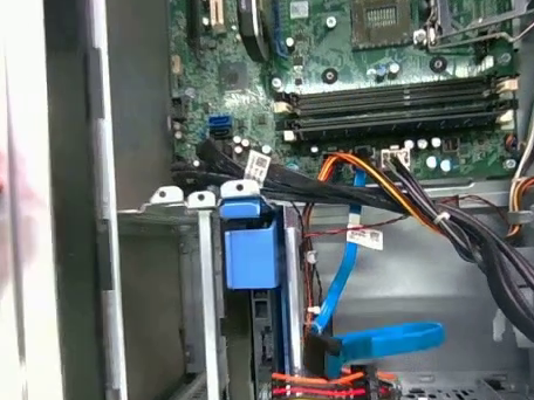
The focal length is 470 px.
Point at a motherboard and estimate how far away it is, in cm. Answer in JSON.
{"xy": [303, 61], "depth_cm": 34.3}
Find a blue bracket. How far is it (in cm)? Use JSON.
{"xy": [363, 347], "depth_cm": 16.9}
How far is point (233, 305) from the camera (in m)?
0.21
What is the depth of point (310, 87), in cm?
34.3
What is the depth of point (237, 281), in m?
0.21
